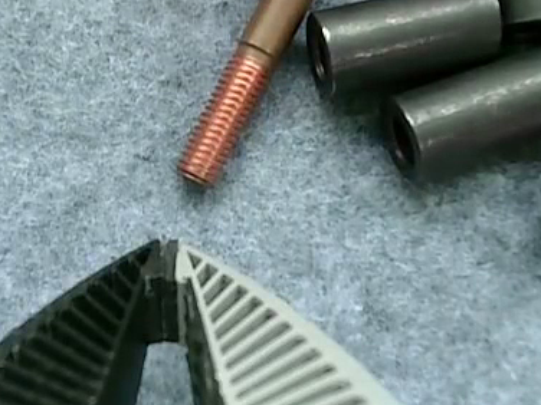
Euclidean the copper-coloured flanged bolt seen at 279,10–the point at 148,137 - 3.4 centimetres
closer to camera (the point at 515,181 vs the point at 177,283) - The point at 177,283
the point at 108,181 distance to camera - 12.2 centimetres
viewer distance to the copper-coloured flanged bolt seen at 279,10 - 12.1 centimetres
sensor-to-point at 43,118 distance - 12.0 centimetres
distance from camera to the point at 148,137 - 12.3 centimetres
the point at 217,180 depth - 12.6 centimetres
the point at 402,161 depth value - 12.9 centimetres
